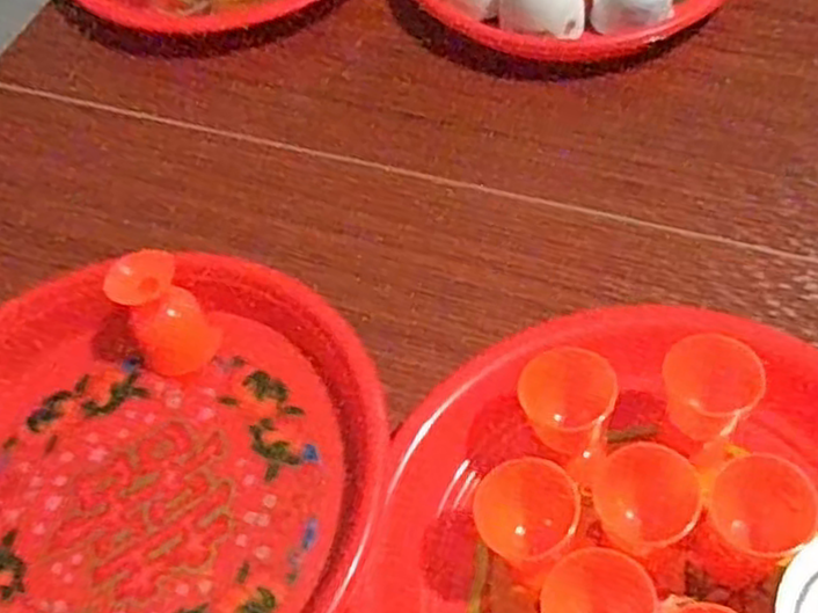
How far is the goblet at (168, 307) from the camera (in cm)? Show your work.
Edge pixels: (127, 254), (196, 372)
Physical size ≈ 7.0 cm
Size in the image = √((196 − 127)² + (372 − 254)²) = 137 px
Focal length ≈ 850 px
Depth = focal length × physical size / size in the image = 850 × 7.0 / 137 = 43.4 cm
